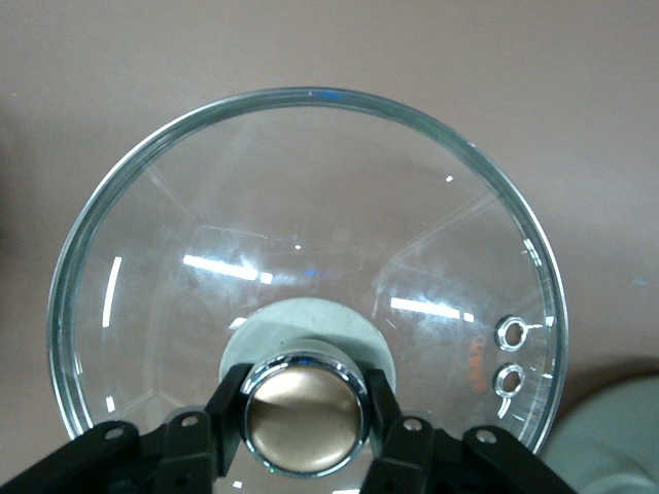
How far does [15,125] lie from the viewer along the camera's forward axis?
15.50 inches

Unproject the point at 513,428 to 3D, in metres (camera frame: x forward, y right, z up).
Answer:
(0.195, 0.089, -0.087)

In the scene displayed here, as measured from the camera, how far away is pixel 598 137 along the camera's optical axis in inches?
14.28

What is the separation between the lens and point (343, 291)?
20.8cm

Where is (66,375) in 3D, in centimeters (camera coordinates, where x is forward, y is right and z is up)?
(18.4, -12.4, -5.8)

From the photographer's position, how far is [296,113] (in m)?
0.300

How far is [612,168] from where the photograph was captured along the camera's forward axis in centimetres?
36.7

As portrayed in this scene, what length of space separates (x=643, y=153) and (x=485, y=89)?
0.157 meters

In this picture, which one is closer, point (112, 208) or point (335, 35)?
point (112, 208)

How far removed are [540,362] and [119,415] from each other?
21.7 cm

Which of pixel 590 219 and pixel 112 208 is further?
pixel 590 219

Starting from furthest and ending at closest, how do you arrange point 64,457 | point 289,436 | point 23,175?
point 23,175 > point 289,436 > point 64,457

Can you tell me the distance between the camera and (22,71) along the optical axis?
0.384 metres

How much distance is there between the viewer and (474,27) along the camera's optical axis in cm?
35.3

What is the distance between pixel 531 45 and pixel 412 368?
0.315m

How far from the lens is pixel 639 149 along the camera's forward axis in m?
0.362

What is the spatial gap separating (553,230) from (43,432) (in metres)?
0.596
